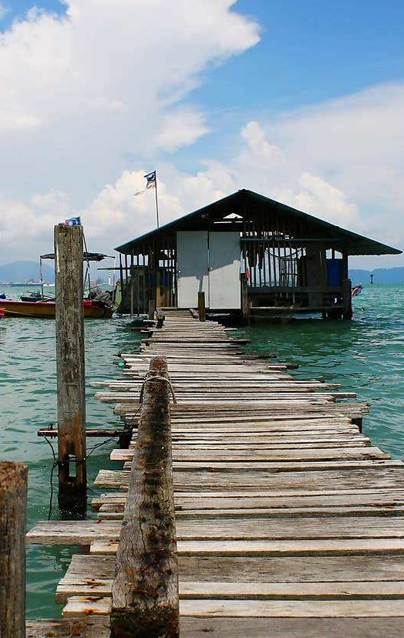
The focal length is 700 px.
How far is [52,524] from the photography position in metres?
4.58

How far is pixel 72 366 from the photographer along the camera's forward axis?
25.6 ft

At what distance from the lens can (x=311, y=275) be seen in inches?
1271

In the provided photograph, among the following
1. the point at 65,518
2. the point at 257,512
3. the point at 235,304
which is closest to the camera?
the point at 257,512

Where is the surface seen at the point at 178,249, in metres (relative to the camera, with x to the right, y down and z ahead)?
(-1.00, -2.86, 29.66)

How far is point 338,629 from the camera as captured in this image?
3094 millimetres

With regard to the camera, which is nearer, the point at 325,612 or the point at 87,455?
the point at 325,612

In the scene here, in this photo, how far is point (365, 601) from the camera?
133 inches

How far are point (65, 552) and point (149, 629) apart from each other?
4197 millimetres

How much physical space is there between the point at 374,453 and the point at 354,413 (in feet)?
5.69

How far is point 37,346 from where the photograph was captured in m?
26.7

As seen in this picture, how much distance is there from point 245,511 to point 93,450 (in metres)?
6.22

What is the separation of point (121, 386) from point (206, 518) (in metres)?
4.98

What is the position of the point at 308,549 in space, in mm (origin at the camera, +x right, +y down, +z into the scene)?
(604, 1312, 3939)

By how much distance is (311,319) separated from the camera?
1366 inches

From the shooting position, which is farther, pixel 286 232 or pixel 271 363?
pixel 286 232

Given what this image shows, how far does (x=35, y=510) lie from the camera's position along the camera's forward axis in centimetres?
789

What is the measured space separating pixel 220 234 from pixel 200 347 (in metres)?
15.5

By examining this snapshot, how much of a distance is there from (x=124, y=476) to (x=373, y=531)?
7.11 ft

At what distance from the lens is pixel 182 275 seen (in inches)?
1174

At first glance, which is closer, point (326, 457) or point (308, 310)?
point (326, 457)

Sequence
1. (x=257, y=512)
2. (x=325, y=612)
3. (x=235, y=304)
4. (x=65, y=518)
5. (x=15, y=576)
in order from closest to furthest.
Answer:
(x=15, y=576) → (x=325, y=612) → (x=257, y=512) → (x=65, y=518) → (x=235, y=304)

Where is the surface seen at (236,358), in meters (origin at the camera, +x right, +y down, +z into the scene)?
(0.63, 0.74, 13.05)
